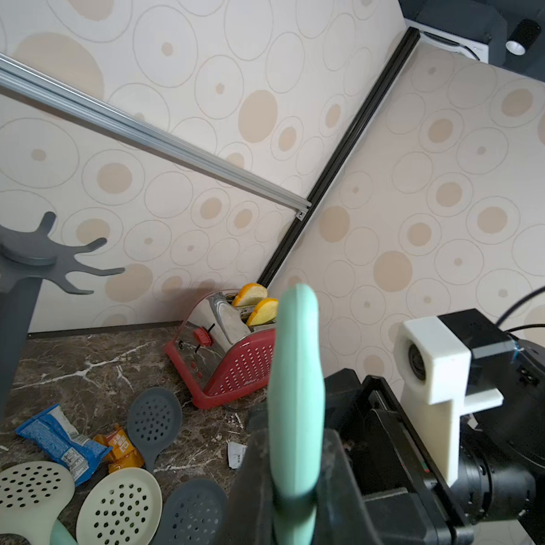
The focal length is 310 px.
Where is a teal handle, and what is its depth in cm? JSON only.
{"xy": [296, 387], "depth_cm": 7.0}
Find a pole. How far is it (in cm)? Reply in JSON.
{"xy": [15, 303], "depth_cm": 18.3}
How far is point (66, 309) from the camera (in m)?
0.643
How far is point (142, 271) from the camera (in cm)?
72.0
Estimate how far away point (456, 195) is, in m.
0.741
